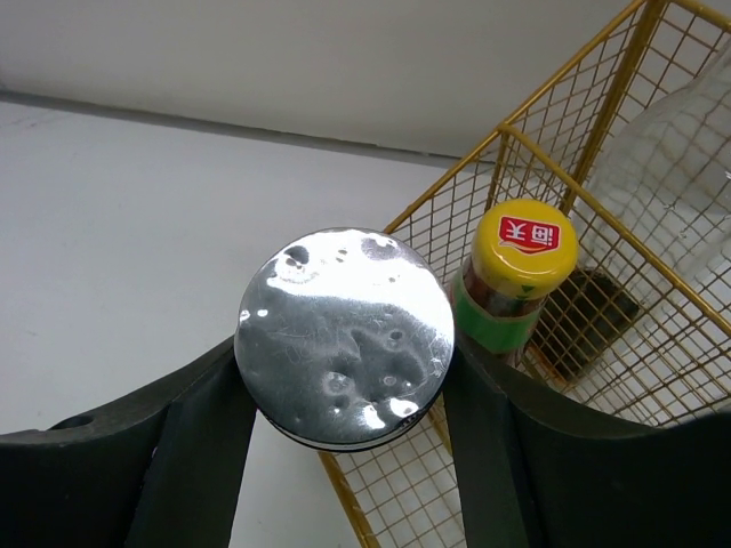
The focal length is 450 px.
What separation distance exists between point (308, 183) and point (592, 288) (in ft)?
1.063

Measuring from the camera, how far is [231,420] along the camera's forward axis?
114 millimetres

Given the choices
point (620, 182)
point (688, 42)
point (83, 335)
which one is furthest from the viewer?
point (83, 335)

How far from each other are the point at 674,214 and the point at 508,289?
0.074m

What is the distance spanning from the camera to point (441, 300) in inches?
4.66

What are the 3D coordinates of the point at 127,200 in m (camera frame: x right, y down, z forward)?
(-0.260, -0.083, 0.484)

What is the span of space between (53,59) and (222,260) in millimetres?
362

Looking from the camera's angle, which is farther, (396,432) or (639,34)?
(639,34)

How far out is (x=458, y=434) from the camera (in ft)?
0.400

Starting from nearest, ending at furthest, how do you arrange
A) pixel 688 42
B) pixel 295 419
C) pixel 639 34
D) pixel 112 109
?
1. pixel 295 419
2. pixel 639 34
3. pixel 688 42
4. pixel 112 109

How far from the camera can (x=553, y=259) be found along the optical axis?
137 millimetres

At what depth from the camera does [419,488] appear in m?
0.315

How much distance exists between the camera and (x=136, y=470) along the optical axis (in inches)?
2.70

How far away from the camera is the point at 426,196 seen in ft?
0.714

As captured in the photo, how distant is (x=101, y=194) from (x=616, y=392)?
528mm

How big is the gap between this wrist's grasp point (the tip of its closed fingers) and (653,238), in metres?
0.122

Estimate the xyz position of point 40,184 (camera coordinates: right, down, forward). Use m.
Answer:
(-0.375, -0.107, 0.511)

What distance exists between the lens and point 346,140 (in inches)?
19.85

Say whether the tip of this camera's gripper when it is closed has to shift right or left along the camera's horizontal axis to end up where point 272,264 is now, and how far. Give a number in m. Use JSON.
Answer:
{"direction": "left", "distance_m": 0.021}

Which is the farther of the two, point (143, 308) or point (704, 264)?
point (143, 308)

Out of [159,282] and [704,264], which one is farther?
[159,282]

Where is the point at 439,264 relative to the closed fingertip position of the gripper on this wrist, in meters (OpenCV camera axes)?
(0.069, -0.031, 0.255)

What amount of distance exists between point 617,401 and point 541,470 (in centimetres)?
29.3

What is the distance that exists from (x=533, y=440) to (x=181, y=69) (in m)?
0.543

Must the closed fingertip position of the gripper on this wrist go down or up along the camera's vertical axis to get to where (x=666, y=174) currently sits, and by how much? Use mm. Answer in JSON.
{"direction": "up", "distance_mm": 55}

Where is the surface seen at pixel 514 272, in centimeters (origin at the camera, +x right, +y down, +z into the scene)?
(4.4, -0.2, 13.6)

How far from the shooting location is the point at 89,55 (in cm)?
51.4
